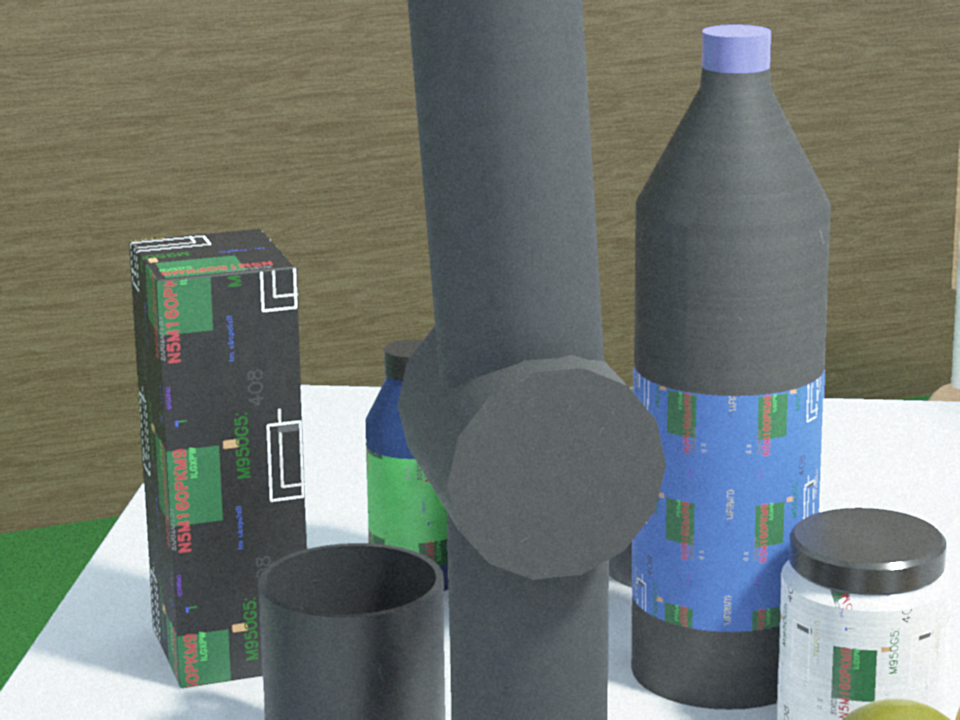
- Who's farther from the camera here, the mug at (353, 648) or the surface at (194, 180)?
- the surface at (194, 180)
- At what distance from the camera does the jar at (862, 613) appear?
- 100.1 centimeters
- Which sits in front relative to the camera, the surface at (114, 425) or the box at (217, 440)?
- the box at (217, 440)
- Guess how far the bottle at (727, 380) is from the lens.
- 103.4 centimeters
